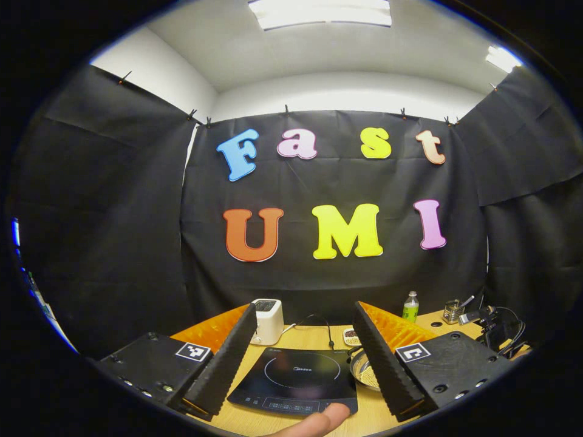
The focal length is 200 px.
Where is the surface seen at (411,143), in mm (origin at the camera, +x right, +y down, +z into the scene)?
(733, -541, 958)

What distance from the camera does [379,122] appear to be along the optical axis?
1.016 meters

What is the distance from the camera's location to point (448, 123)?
3.016 ft

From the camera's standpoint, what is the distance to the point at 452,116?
94.3cm

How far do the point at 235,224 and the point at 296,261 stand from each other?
37.3 centimetres

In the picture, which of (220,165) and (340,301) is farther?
(220,165)

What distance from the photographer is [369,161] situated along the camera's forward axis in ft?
3.179

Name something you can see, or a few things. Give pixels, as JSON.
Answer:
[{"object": "cooktop", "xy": [297, 379]}, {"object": "pot", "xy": [363, 370]}]

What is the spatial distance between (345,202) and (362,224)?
0.153 metres

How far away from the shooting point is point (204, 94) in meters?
1.611

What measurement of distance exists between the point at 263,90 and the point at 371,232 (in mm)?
1920

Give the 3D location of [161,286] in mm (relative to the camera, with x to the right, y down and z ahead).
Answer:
(-647, 365, 737)

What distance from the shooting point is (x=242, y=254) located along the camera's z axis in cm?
93.4

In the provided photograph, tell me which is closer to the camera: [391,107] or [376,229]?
[376,229]

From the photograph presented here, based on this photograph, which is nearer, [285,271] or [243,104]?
[285,271]

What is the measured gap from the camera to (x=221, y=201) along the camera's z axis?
1.014 metres

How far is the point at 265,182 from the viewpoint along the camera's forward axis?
1018 millimetres

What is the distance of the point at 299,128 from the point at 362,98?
829mm
